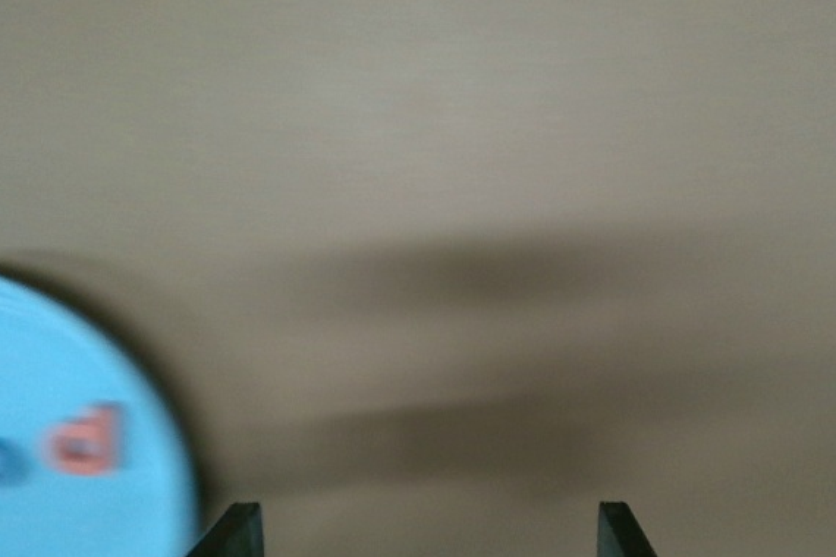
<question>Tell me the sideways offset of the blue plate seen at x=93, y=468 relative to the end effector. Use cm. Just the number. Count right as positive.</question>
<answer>-15.3</answer>
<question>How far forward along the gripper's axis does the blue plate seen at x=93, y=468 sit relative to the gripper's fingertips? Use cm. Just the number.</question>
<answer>7.9</answer>
